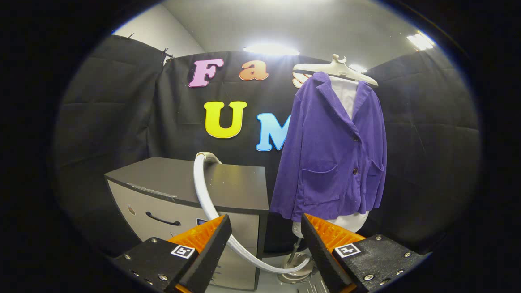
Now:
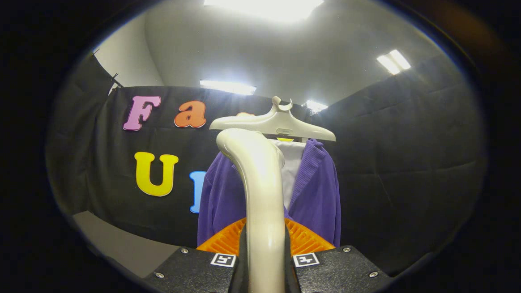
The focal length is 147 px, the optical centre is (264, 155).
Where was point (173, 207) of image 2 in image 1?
[241, 147]
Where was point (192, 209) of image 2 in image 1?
[257, 147]
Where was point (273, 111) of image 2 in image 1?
[334, 62]
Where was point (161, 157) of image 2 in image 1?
[231, 104]
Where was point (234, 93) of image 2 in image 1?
[287, 54]
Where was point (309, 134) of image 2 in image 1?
[360, 78]
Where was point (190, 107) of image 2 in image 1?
[252, 65]
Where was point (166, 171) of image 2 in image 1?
[235, 115]
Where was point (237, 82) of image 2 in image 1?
[281, 46]
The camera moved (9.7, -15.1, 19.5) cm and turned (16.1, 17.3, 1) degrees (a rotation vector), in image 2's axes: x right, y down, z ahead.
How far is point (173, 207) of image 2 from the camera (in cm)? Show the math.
Same point in image 1: (241, 147)
Lens distortion: too large to triangulate
Depth by eye ~ 71.7 cm
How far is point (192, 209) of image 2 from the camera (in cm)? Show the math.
Same point in image 1: (257, 147)
Lens distortion: too large to triangulate
Depth by eye ~ 75.9 cm
